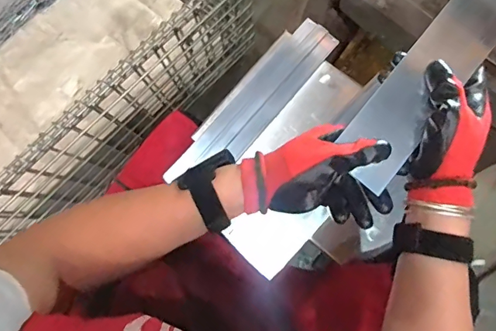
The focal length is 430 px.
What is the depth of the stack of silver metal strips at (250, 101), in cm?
65.2
